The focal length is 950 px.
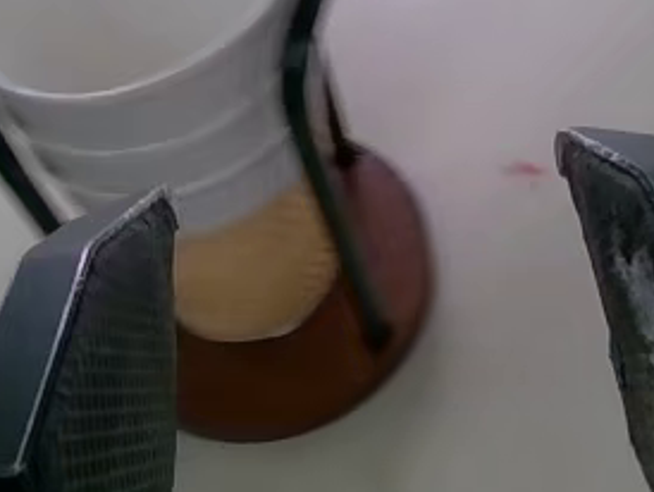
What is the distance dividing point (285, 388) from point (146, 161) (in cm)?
9.4

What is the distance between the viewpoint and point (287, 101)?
0.190 meters

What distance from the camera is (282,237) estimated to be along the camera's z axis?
0.751ft

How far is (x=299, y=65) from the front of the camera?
0.185 meters

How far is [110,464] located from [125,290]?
0.017 meters

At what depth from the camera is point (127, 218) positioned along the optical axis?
9.0cm

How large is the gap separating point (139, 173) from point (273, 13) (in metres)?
0.042

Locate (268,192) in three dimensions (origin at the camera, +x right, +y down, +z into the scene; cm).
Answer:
(-1.3, -1.2, 21.2)

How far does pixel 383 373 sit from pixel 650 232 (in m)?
0.187

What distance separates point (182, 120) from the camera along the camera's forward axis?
17.9cm

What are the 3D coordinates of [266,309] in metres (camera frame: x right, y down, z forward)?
(-0.016, 0.016, 0.251)

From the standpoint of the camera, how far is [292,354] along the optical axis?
26.4 cm

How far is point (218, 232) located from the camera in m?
0.216

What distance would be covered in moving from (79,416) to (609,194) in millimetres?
50

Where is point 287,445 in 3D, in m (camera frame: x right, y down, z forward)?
(-0.010, 0.051, 0.251)

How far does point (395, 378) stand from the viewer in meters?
0.259

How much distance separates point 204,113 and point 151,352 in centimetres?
9.7

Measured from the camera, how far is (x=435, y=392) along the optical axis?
0.840ft
